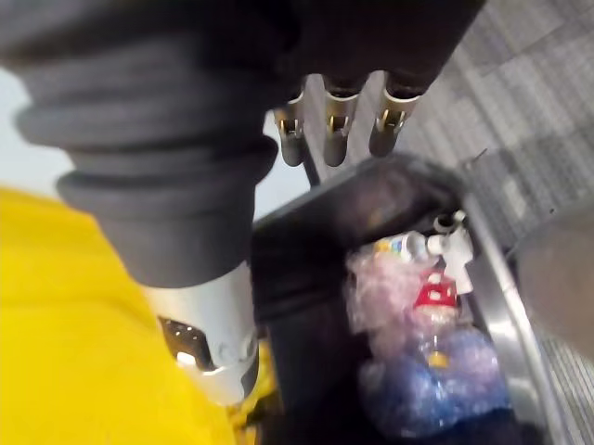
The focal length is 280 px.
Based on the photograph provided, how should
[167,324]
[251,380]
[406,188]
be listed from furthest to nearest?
[406,188] → [251,380] → [167,324]

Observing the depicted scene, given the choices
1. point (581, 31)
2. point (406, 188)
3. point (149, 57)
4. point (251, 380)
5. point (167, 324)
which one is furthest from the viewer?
point (581, 31)

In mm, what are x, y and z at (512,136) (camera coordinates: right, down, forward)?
(384, -166, 480)

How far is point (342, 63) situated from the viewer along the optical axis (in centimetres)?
6.3

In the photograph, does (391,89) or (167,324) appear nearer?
(167,324)

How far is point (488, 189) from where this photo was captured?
1.614 feet

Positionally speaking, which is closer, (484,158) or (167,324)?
(167,324)

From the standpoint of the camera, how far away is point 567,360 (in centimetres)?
40.9

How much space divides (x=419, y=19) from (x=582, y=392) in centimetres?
59.8

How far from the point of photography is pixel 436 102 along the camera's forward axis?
0.56 metres

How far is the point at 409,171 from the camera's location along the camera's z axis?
0.22 m

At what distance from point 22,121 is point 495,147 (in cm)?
62.0

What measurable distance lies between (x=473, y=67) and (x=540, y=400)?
22.95 inches

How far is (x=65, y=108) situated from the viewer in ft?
0.14

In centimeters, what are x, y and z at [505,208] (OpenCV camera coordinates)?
(36.6, -4.2, 47.5)

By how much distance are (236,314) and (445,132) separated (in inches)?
24.08

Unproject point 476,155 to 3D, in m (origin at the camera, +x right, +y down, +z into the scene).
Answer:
(0.340, -0.142, 0.509)

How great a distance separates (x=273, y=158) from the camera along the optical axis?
2.43 inches

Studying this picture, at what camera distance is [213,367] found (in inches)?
2.94

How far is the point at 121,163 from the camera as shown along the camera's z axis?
0.05m

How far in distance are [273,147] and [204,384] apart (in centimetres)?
6.7

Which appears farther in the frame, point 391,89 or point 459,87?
point 459,87

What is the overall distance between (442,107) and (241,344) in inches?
25.13
